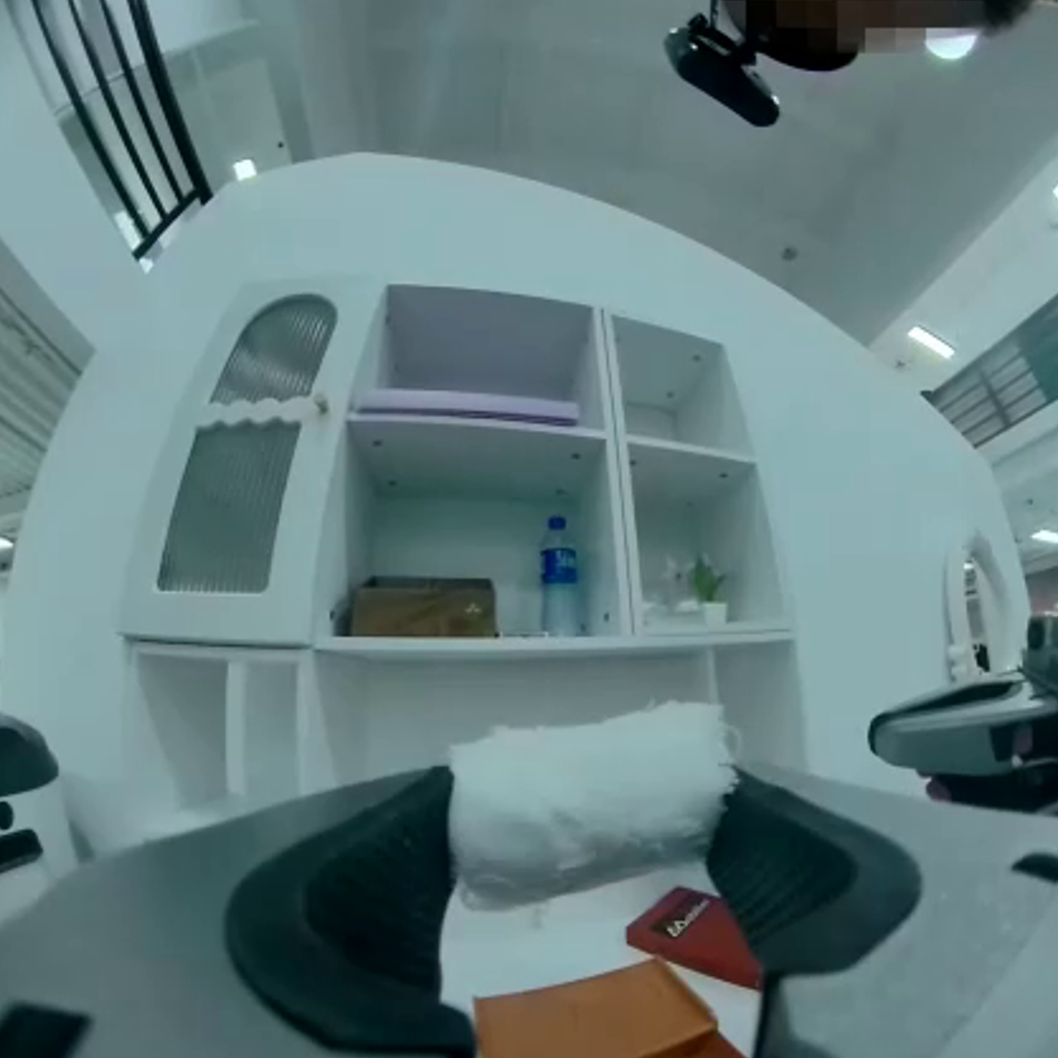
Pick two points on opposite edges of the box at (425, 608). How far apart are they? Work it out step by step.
Real size: about 19.9 cm
Opposite edges: (351, 608), (496, 608)
Size in the image = 496 - 351 = 145 px
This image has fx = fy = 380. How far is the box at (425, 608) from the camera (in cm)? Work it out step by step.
Depth = focal length * real size / size in the image = 380 * 19.9 / 145 = 52.2 cm
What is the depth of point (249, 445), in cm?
42.3
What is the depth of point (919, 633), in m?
0.976
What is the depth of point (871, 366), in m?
1.325
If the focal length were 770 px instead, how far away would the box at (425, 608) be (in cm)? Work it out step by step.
Depth = focal length * real size / size in the image = 770 * 19.9 / 145 = 105.7 cm
